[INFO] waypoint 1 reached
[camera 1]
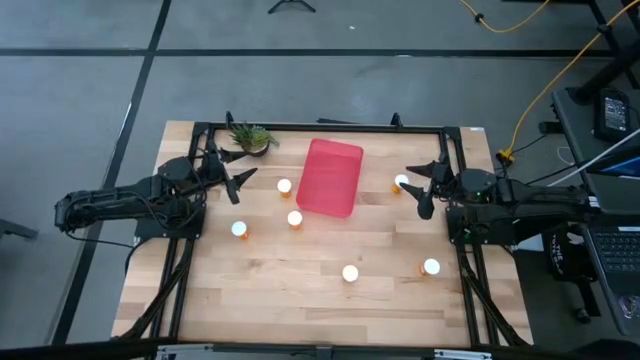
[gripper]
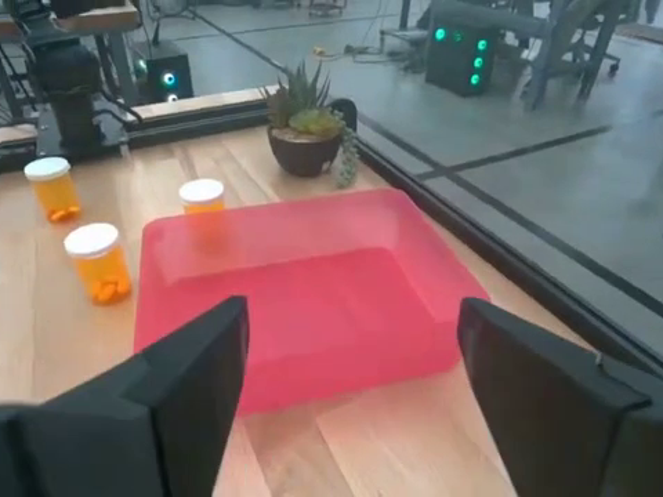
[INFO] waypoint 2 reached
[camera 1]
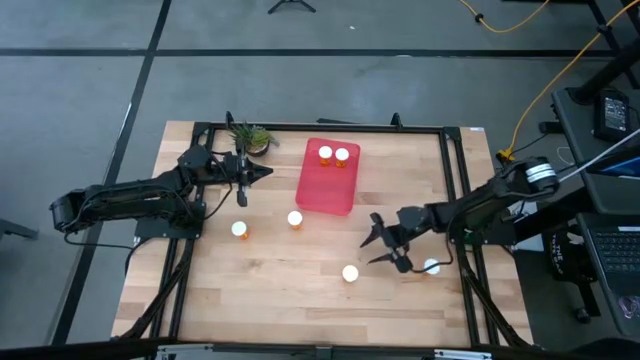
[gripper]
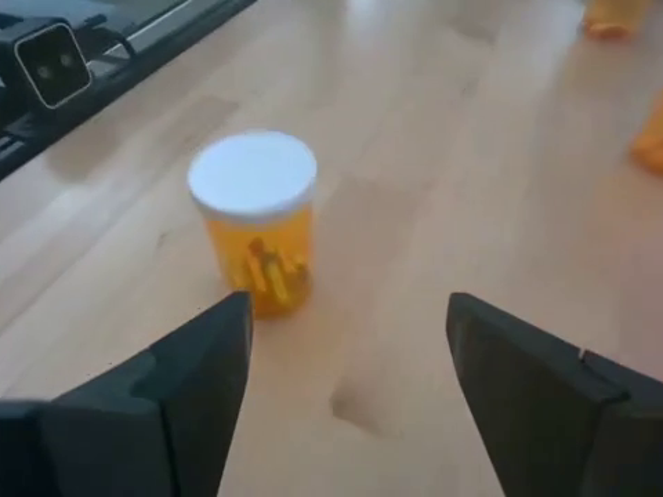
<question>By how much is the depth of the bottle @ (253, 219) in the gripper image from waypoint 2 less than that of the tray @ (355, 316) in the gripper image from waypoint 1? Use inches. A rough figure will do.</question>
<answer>10 inches.</answer>
